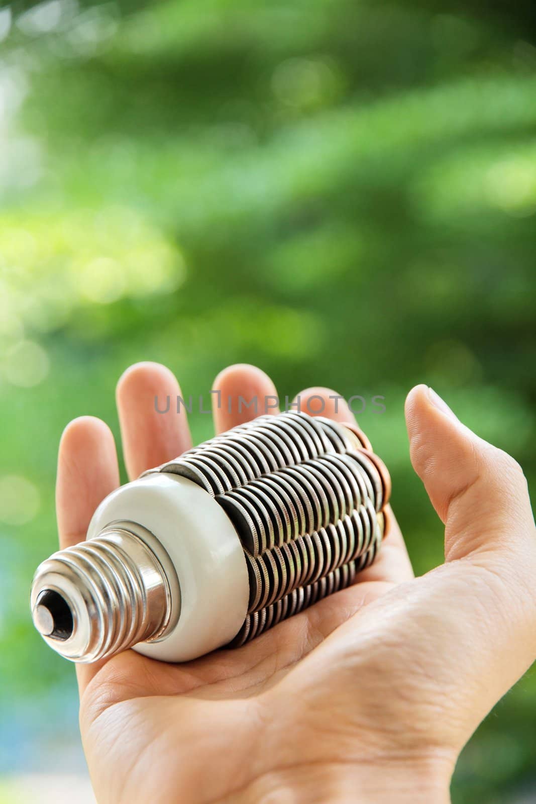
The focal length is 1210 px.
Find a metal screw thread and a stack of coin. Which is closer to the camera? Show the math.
Metal screw thread: at (104, 596), depth ≈ 25.5 cm
Stack of coin: at (293, 506), depth ≈ 28.6 cm
Depths: 25.5 < 28.6
Closer to the camera: metal screw thread
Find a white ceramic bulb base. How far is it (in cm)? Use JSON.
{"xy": [190, 559], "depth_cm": 26.8}
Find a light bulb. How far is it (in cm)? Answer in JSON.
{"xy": [218, 542], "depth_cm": 27.1}
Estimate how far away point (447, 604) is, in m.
0.257
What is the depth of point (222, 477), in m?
0.283
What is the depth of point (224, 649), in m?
0.287
